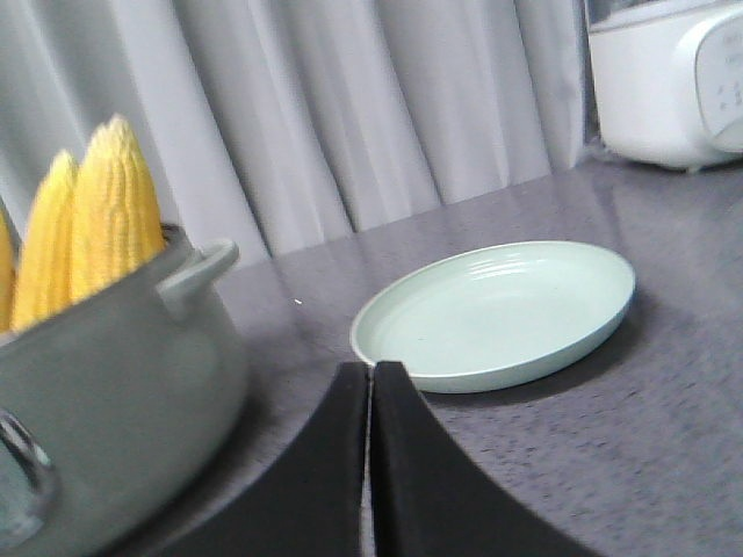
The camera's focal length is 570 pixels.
Would pushing the cob toward the gripper mean moving it rightward in the camera's view?
A) yes
B) no
A

To turn away from the cob, should the wrist camera pan left or right?
A) right
B) left
A

Which side of centre would the green plate near (499, 316) appear on in a copy of this photo wrongly mirrored left-to-right once, left or right?
A) right
B) left
B

